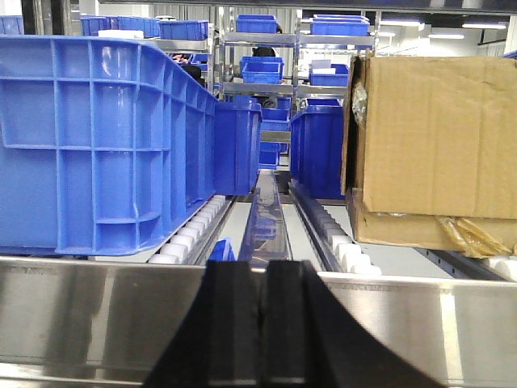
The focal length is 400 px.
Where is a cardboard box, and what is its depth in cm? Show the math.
Pixel: (436, 154)
Opposite edges: (429, 248), (430, 57)
Size in the image = √((430 − 429)² + (248 − 57)²) = 191 px
Physical size ≈ 19.3 cm
Depth = focal length × physical size ÷ size in the image = 400 × 19.3 ÷ 191 = 40.4 cm
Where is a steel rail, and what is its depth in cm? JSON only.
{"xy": [420, 324], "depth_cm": 24.4}
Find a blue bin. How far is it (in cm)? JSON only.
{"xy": [106, 137], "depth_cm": 30.2}
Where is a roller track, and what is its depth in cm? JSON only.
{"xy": [339, 243], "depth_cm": 42.3}
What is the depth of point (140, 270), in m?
0.239
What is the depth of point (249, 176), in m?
0.751
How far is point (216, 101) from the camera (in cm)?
68.6
